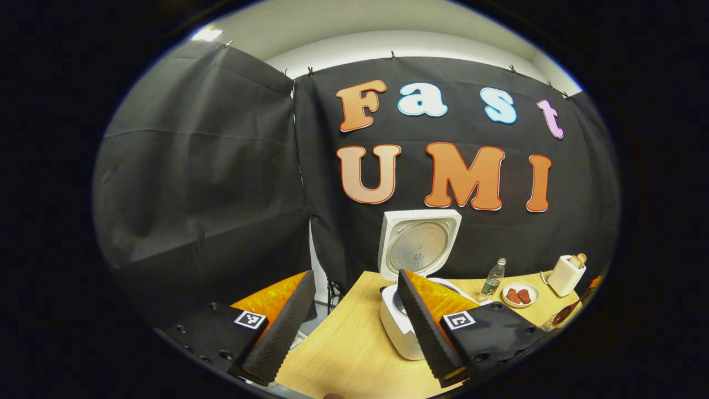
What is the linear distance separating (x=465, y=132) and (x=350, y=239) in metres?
0.88

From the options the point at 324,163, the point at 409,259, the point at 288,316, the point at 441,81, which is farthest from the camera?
the point at 324,163

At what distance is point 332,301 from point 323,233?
67.8 centimetres

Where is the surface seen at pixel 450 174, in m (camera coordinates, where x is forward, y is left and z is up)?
(0.647, -0.394, 0.129)

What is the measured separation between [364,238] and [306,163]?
57.9 centimetres

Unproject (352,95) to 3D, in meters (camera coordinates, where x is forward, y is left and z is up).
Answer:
(0.766, 0.009, 0.629)

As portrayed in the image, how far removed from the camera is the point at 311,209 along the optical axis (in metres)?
1.02

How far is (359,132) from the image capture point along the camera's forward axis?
2.594ft

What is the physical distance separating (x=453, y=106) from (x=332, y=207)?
0.88 metres

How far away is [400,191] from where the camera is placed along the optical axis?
2.526ft

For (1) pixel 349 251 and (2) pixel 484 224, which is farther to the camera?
(1) pixel 349 251

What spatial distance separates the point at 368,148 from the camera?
79.8 cm

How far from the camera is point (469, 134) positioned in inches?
23.30

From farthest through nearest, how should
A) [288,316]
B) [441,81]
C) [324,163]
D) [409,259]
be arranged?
[324,163] > [441,81] > [409,259] > [288,316]

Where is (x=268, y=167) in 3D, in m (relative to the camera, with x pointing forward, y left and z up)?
(0.756, 0.405, 0.187)

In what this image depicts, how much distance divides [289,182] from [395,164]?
0.55m

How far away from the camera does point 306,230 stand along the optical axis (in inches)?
39.38

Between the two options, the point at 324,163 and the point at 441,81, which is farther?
the point at 324,163

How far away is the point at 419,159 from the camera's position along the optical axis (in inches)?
27.32

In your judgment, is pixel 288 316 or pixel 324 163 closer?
pixel 288 316

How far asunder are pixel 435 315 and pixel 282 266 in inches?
34.63

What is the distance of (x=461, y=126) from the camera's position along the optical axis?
601mm

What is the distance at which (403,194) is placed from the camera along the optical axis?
2.506 feet
